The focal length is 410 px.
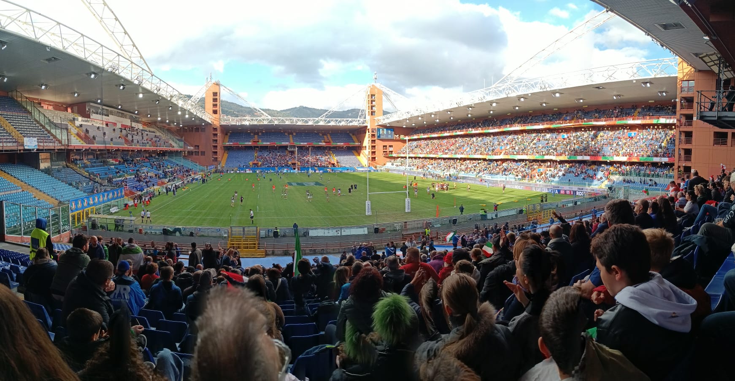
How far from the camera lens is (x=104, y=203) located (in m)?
30.9

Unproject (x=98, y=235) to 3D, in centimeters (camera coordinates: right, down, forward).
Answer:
(-1484, 248, 2289)

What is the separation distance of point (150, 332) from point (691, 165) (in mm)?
38875

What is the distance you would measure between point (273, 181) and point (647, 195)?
45.5m

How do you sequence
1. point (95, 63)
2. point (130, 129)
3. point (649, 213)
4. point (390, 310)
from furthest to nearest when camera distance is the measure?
point (130, 129) → point (95, 63) → point (649, 213) → point (390, 310)

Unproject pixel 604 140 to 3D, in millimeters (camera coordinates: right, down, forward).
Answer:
(31829, -6762, 55625)

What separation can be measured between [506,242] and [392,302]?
168 inches

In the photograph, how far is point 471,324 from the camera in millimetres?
2404

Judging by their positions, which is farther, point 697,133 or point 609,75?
point 609,75

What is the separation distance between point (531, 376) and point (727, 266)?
146 inches

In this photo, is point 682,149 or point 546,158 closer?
point 682,149

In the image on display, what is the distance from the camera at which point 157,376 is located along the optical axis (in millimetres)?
1992

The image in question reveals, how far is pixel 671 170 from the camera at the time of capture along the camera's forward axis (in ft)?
147

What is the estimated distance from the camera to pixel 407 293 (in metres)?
4.71

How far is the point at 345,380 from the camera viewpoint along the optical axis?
254 centimetres

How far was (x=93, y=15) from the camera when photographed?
36.7 metres

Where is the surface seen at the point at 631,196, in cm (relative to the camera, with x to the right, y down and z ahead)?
(2171, 47, 3412)

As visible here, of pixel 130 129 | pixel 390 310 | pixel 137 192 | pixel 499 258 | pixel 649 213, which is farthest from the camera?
pixel 130 129

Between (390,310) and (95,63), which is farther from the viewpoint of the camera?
(95,63)

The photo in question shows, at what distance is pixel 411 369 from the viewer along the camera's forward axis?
2.56 m

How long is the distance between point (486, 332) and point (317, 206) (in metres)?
35.3

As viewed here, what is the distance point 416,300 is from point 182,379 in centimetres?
279

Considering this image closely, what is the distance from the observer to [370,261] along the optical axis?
12.4m
